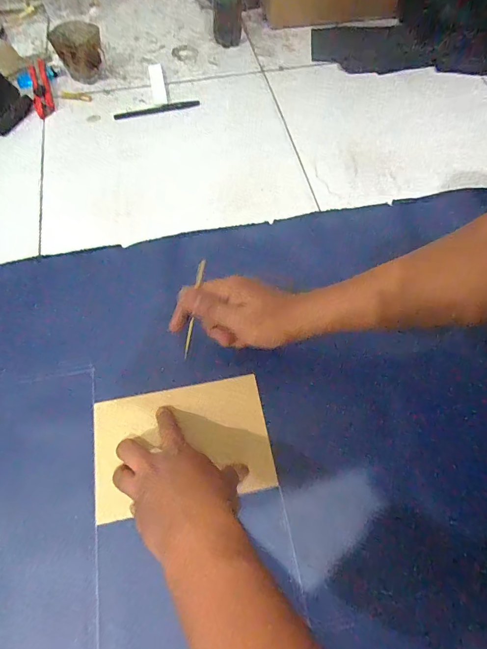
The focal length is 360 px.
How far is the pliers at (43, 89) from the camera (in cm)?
62.9
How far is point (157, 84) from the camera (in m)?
0.646
